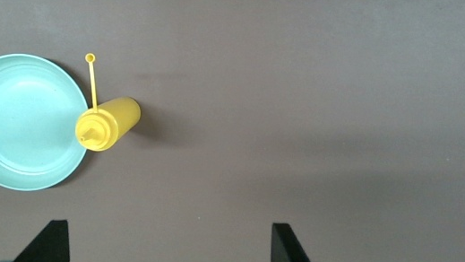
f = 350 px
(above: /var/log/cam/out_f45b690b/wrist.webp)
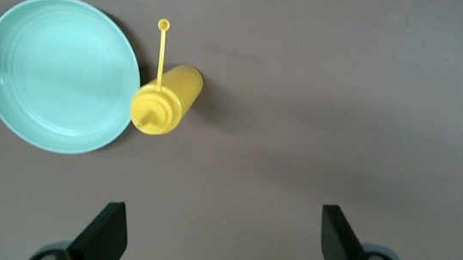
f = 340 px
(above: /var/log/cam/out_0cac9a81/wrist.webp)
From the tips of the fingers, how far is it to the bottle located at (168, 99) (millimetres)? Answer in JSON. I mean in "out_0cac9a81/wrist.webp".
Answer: {"answer_mm": 156}
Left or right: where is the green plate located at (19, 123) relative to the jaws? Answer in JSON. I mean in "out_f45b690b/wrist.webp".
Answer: {"answer": "left"}
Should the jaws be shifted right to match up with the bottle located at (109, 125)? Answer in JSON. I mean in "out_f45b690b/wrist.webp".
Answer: {"answer": false}
